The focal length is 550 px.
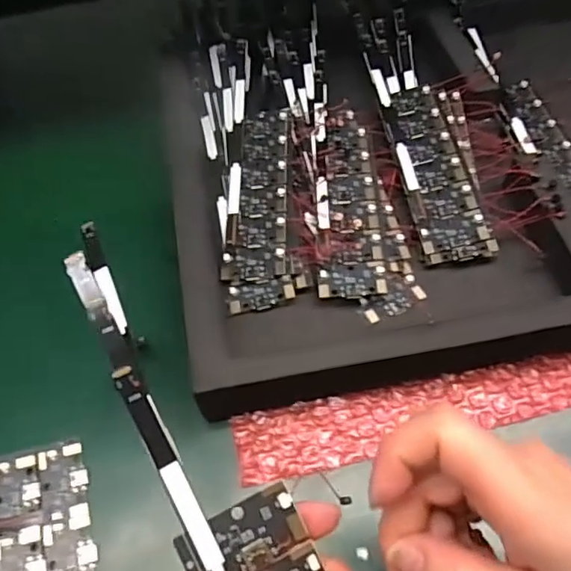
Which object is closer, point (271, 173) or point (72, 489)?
point (72, 489)

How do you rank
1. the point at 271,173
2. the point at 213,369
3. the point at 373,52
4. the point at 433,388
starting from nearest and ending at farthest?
the point at 213,369
the point at 433,388
the point at 271,173
the point at 373,52

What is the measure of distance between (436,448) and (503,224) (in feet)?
0.646

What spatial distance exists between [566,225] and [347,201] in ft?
0.397

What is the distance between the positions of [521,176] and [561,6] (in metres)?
0.284

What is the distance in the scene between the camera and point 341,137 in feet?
1.177

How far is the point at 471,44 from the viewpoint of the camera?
16.14 inches

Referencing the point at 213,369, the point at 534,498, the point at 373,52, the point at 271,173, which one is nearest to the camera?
the point at 534,498

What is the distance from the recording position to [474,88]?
373mm

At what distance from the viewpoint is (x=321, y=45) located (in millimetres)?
415

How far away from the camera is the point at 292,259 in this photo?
30.9cm

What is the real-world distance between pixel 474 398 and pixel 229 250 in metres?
0.156

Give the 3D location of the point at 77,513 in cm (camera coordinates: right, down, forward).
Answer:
(-10.0, 11.0, 26.3)

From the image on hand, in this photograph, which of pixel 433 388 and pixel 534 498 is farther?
pixel 433 388

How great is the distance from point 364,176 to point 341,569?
23.0cm

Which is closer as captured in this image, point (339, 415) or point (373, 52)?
point (339, 415)

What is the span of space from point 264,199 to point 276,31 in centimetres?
16.4

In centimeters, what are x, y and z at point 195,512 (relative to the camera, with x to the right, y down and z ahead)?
(-2.8, 7.2, 17.3)

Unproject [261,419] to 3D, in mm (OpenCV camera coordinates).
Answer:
(-13, 69, 282)

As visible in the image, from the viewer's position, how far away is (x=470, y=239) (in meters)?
0.309

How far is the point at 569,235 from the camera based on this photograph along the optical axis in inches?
11.64

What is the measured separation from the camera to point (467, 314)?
29.9cm

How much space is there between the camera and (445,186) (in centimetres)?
33.1
